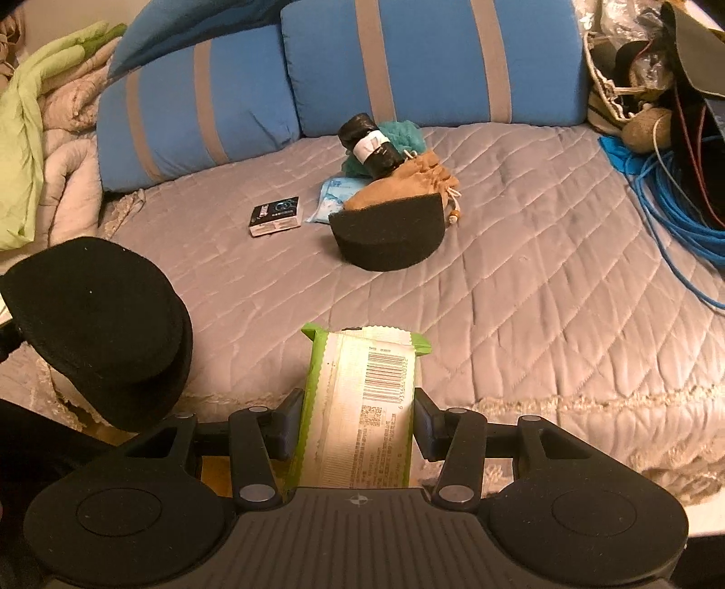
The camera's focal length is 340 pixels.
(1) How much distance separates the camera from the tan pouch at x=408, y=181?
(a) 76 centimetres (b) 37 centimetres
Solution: (b) 37 centimetres
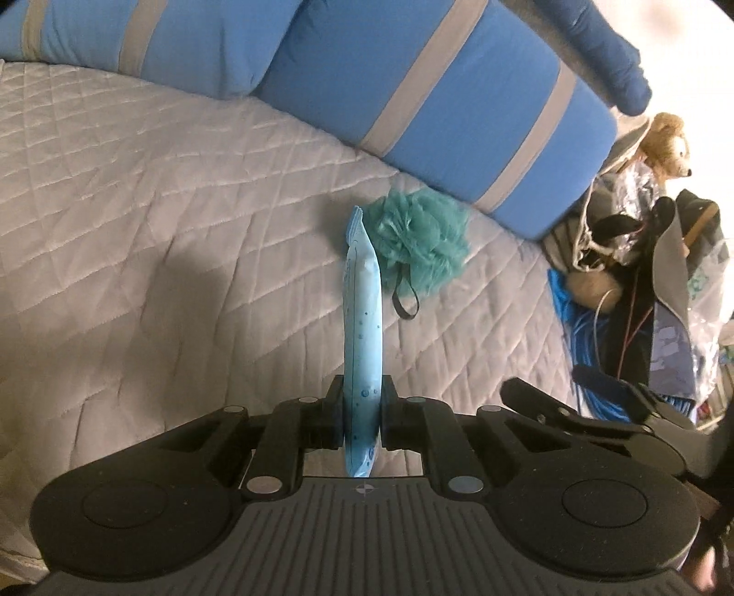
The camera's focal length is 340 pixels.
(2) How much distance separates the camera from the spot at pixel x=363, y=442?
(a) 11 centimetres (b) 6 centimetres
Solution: (a) 11 centimetres
